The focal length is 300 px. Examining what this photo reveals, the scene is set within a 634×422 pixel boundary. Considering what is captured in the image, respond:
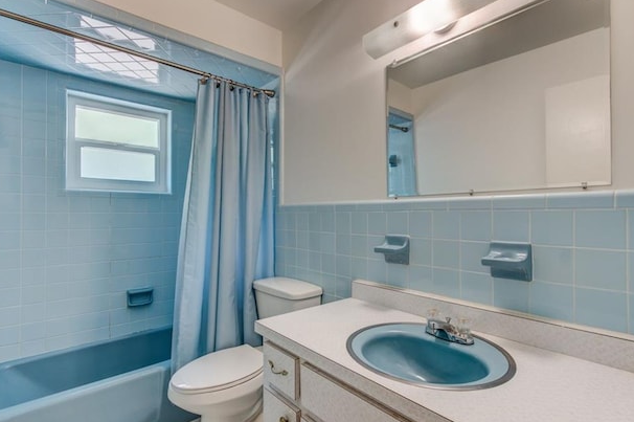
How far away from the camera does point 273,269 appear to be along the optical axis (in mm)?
1958

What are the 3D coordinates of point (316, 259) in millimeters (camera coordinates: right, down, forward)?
(-1, 266, 1657)

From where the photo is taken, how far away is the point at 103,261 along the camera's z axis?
81.6 inches

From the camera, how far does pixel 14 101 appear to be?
1814mm

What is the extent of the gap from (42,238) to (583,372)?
8.69 ft

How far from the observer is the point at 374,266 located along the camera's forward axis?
1.35 m

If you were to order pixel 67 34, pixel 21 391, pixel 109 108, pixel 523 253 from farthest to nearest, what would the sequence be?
pixel 109 108
pixel 21 391
pixel 67 34
pixel 523 253

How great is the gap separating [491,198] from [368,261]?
58cm

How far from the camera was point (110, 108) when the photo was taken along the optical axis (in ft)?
7.12

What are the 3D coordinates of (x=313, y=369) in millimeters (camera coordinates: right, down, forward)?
(-10, 463, 878)

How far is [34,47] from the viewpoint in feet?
5.35

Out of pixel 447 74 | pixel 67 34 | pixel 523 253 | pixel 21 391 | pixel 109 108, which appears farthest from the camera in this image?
pixel 109 108

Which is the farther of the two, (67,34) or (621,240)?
(67,34)

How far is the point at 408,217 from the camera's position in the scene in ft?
4.01

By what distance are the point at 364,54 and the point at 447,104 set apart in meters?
0.52

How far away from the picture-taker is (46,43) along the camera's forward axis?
158cm

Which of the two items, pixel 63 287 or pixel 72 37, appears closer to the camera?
pixel 72 37

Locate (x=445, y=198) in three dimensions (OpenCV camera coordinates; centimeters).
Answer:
(48, -5, 112)

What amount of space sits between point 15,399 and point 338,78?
2500 millimetres

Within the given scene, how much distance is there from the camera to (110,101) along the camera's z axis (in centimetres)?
215

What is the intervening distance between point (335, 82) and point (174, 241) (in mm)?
1731

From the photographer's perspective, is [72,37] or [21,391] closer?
[72,37]

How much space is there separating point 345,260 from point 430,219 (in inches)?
19.5
